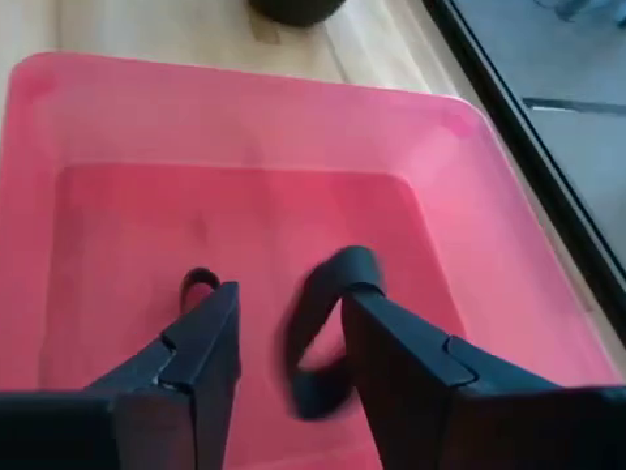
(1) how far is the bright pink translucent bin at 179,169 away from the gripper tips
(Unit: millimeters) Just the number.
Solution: 168
